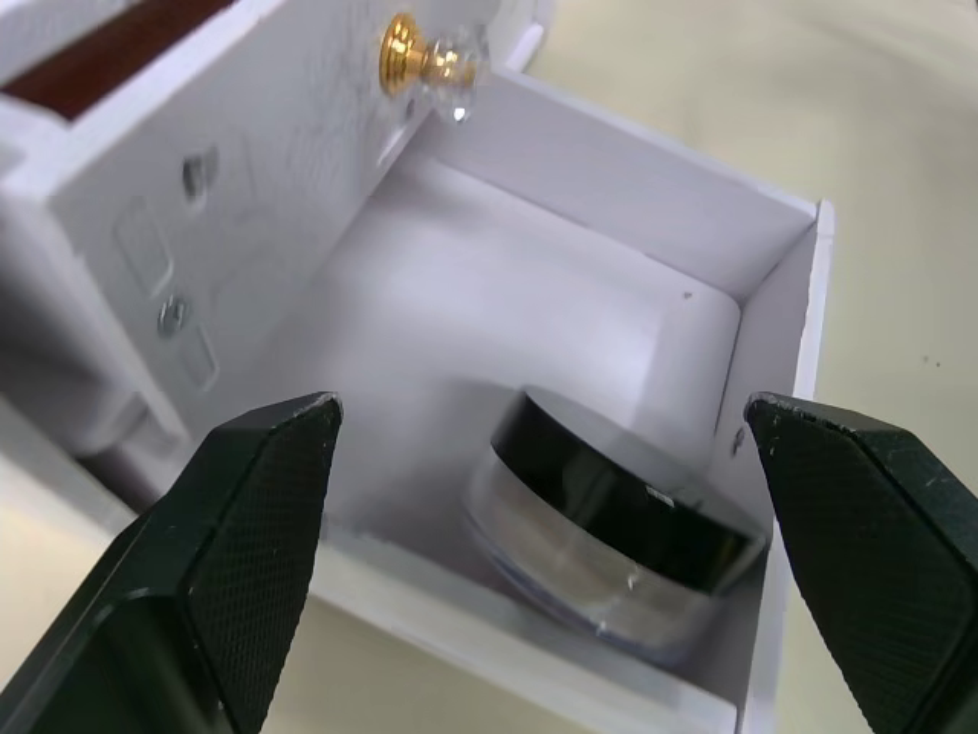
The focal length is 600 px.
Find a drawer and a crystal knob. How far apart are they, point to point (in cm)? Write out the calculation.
Drawer: at (402, 260), depth ≈ 18.9 cm
Crystal knob: at (446, 64), depth ≈ 11.0 cm
Gap in the image plane ≈ 3.0 cm
Depth gap = 18.9 - 11.0 = 7.9 cm
Straight-line distance = √(gap in the image plane² + depth gap²) = √(3.0² + 7.9²) = 8.5 cm
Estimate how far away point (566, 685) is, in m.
0.094
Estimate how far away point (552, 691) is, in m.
0.095
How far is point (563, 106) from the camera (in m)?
0.174
